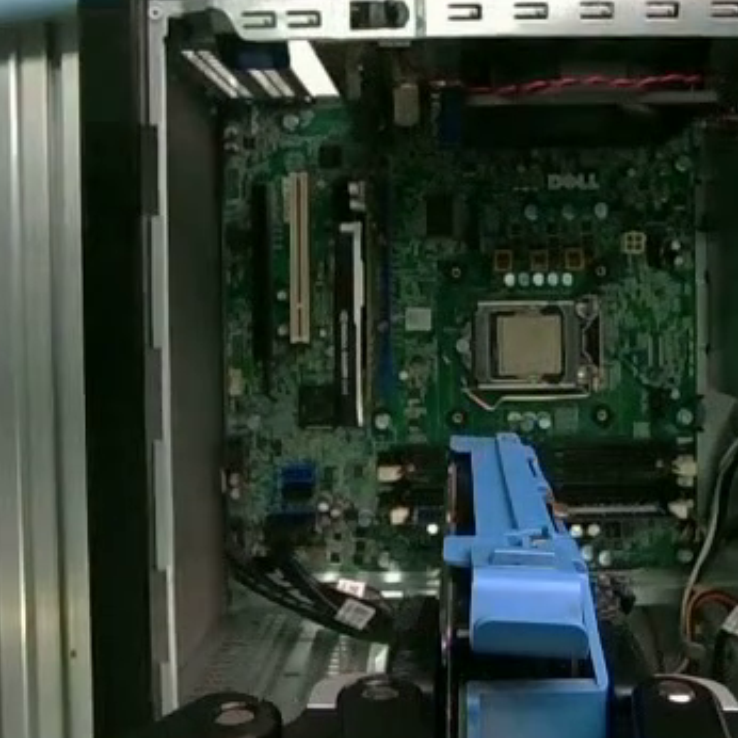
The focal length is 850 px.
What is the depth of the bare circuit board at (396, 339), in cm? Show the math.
Actual span ≈ 24.2 cm
Edges: (227, 339), (694, 339)
Span in the image = 694 - 227 = 467 px
Depth = focal length * actual span / span in the image = 850 * 24.2 / 467 = 44.0 cm
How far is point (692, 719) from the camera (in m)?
0.10
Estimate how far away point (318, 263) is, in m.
0.43
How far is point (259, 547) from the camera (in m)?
0.43
